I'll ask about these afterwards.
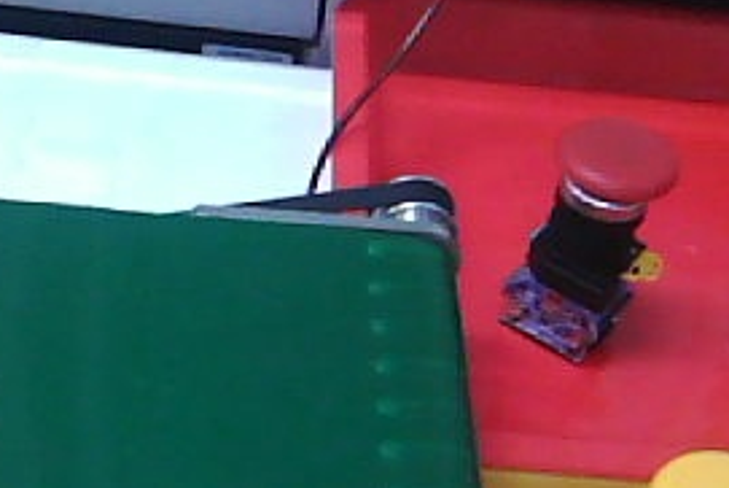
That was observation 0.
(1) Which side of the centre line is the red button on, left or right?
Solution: right
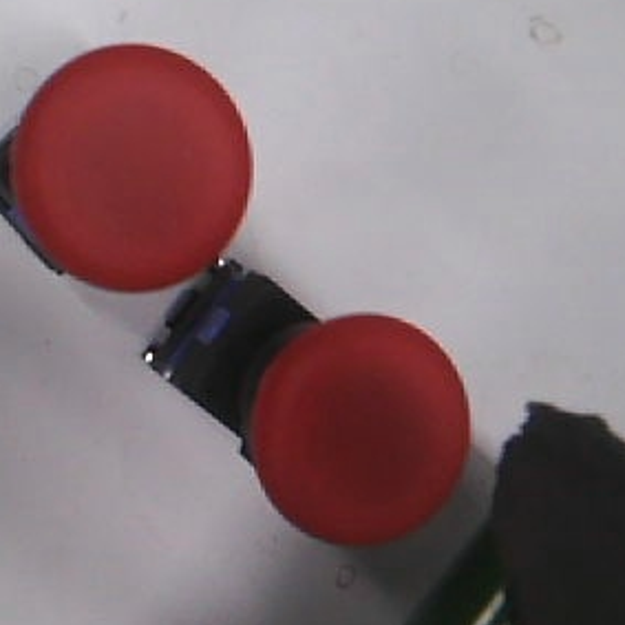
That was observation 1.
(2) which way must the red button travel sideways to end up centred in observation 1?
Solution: right
